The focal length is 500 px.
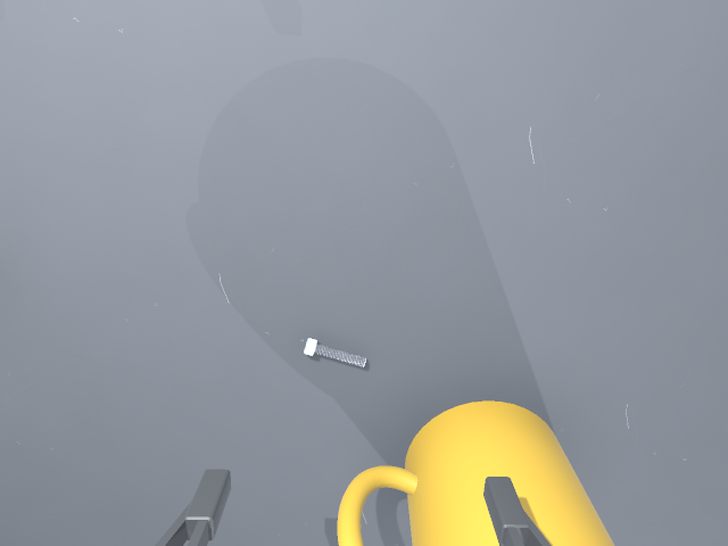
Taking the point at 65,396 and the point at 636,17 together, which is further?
the point at 65,396

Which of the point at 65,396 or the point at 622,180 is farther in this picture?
the point at 65,396

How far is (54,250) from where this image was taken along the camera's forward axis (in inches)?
9.11

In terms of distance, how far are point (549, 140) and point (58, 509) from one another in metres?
0.33

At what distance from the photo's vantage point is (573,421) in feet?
0.86

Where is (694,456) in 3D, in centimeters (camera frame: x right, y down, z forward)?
(17.9, 9.9, 27.1)

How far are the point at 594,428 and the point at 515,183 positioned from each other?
0.14 meters

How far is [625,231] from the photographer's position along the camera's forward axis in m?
0.23

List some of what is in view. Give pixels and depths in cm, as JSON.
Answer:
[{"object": "bolt", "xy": [332, 353], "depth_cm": 24.3}]

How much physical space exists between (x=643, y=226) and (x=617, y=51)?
0.08m

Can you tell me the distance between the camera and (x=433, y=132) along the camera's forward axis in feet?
0.70

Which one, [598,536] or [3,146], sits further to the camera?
[3,146]

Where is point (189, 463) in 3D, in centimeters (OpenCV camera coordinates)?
(-9.5, 10.4, 27.4)

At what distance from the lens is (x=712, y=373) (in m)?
0.25

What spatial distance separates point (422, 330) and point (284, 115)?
0.12 meters

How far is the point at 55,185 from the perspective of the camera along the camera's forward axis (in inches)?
8.70

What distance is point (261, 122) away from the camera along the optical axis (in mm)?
211

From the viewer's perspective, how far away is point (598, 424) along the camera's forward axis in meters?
0.26
